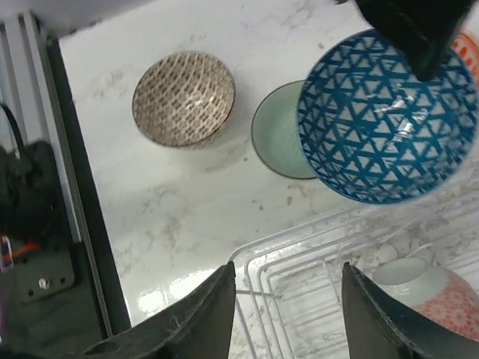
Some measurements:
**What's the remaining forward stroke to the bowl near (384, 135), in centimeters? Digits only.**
16.1

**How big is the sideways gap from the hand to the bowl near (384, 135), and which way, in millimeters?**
right by 74

